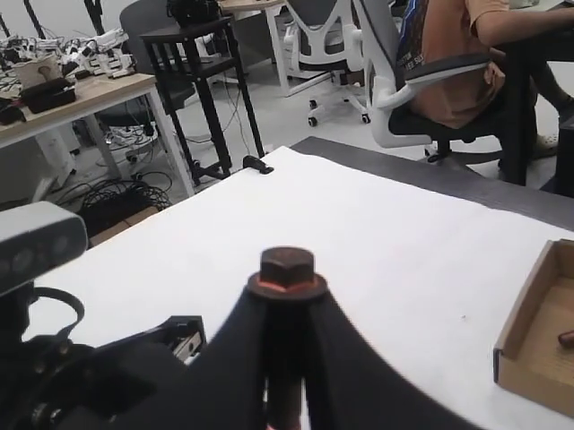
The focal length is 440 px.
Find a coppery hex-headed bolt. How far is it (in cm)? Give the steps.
Position in the image: (288, 266)
Opposite edges: (260, 268), (314, 268)
Apparent size = 314 - 260 = 54 px
Actual size ≈ 1.3 cm
Depth = focal length * actual size / apparent size = 440 * 1.3 / 54 = 10.6 cm
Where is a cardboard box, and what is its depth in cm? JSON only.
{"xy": [533, 317], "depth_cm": 39.4}
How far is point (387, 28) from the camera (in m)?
1.60
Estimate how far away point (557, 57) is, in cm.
120.5
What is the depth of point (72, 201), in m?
2.59
